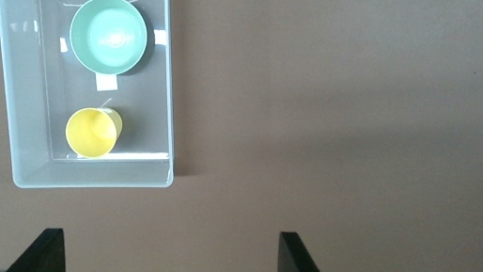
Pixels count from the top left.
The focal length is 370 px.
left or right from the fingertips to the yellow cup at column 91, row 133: Left
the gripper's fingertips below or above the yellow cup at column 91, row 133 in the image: Below
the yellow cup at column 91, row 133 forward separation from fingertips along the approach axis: 16.1 inches
